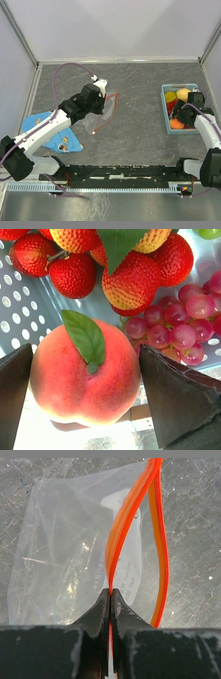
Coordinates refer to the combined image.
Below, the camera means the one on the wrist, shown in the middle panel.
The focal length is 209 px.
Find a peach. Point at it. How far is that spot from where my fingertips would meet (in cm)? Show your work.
Where the fingertips would meet: at (85, 347), depth ≈ 14.9 cm
Peach: at (77, 392), depth ≈ 11.2 cm
Ahead = object depth - fingertip depth = 11.2 - 14.9 = -3.7 cm
Right of the fingertips ≈ -0.3 cm
Down from the fingertips ≈ 2.0 cm
Total distance = √(ahead² + right² + down²) = √((-3.7)² + (-0.3)² + 2.0²) = 4.2 cm
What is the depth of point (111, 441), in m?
0.27
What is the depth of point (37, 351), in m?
0.13
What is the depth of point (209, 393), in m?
0.07
